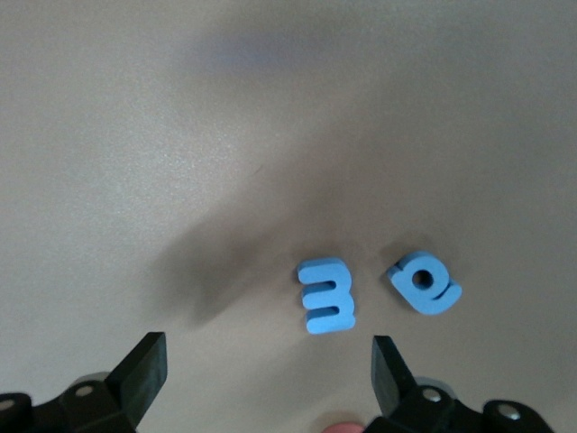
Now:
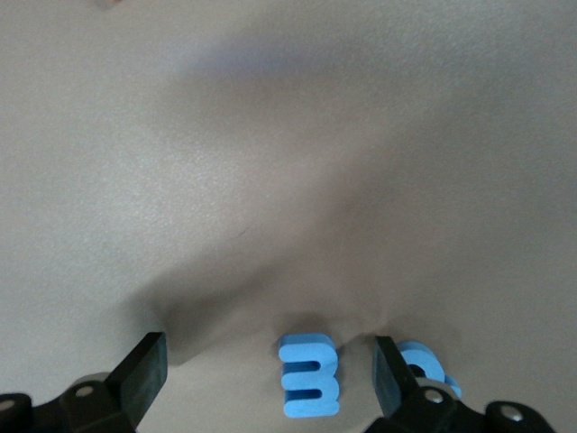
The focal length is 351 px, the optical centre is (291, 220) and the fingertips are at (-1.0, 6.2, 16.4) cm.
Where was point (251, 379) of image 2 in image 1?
[276, 305]
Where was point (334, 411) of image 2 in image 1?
[351, 325]
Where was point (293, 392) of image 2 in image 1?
[314, 311]
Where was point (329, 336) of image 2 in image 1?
[342, 258]
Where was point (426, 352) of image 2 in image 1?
[432, 258]
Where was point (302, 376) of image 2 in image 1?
[320, 295]
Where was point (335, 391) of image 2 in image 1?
[351, 307]
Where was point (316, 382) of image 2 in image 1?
[334, 299]
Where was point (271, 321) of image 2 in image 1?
[289, 250]
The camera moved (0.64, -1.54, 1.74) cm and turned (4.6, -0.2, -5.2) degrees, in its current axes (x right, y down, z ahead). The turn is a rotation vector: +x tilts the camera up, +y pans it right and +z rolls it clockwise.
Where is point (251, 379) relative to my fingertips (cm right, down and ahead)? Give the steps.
In image 1: (276, 305)
Lens distortion: small
With the camera's turn undone = (276, 305) rotated by (-4.6, 0.2, 5.2) degrees = (268, 334)
Shift in y = 334 - 379 = -45 px
Pixels from centre = 334 - 220 = 114 px
Depth = (focal length × move down - pixels from centre × move ahead) / shift = (351 × (-1.54) - 114 × 1.74) / (-45) = (-540.54 - 198.36) / (-45) = -738.9 / (-45) = 16.4 cm
Right of the camera = (x - centre x) × depth / focal length = (251 - 291) × 16.4 / 351 = -1.9 cm
Down from the camera = (y - centre y) × depth / focal length = (379 - 220) × 16.4 / 351 = 7.4 cm
From the fingertips = (right, down, depth) - fingertips = (-1.9, 7.4, 16.4) - (-1.0, 6.2, 16.4) = (-0.9, 1.2, 0.0) cm
Between the fingers? maybe
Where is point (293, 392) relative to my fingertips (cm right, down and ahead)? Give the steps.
In image 1: (314, 311)
Lens distortion: small
With the camera's turn undone = (314, 311) rotated by (-4.6, 0.2, 5.2) degrees = (306, 344)
Shift in y = 344 - 392 = -48 px
Pixels from centre = 344 - 220 = 124 px
Depth = (focal length × move down - pixels from centre × move ahead) / shift = (351 × (-1.54) - 124 × 1.74) / (-48) = (-540.54 - 215.76) / (-48) = -756.3 / (-48) = 15.8 cm
Right of the camera = (x - centre x) × depth / focal length = (293 - 291) × 15.8 / 351 = 0.1 cm
Down from the camera = (y - centre y) × depth / focal length = (392 - 220) × 15.8 / 351 = 7.7 cm
From the fingertips = (right, down, depth) - fingertips = (0.1, 7.7, 15.8) - (-1.0, 6.2, 16.4) = (1.1, 1.5, -0.6) cm
Between the fingers? maybe
